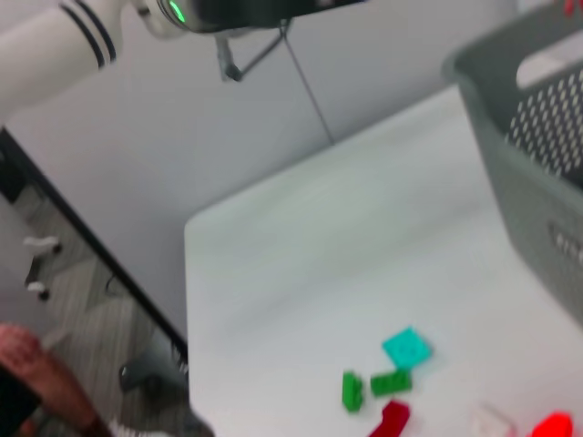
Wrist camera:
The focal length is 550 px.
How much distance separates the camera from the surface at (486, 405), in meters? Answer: 0.404 meters.
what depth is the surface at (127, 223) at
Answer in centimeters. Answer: 86.8 centimeters.
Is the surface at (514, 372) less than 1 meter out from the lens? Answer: Yes.
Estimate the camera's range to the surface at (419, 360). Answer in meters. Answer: 0.453 meters.
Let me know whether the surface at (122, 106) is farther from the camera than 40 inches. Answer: No.
